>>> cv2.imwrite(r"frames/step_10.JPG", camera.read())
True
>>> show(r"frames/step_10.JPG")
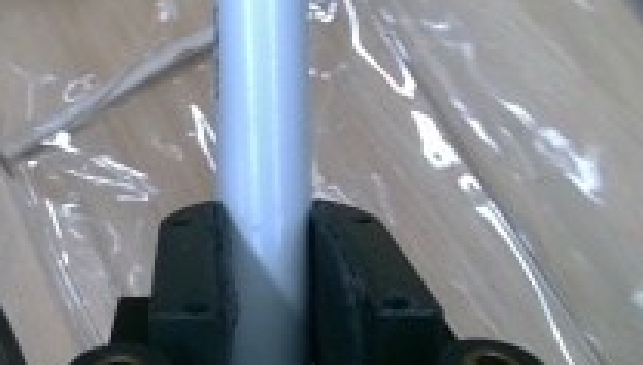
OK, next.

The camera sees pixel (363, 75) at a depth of 33.0cm.
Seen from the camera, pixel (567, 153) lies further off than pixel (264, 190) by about 21.9cm.
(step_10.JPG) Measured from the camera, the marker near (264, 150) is 10.9cm away.
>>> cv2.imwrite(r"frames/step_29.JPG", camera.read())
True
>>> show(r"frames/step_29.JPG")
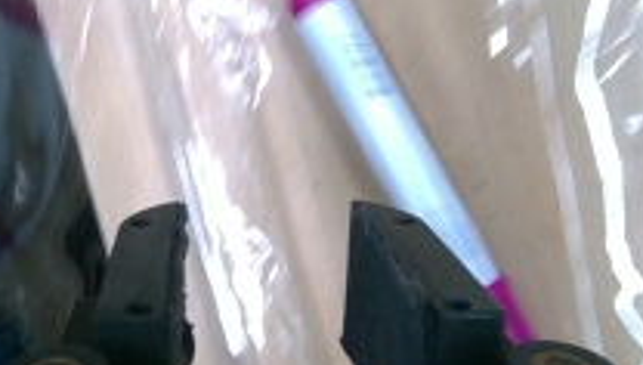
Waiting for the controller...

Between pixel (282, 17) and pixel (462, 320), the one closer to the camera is pixel (462, 320).
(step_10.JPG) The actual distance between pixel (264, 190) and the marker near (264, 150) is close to 0.7cm.
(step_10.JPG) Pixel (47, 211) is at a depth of 30.1cm.
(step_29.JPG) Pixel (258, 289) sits 19.1cm from the camera.
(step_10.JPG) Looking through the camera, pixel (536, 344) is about 30.0cm away.
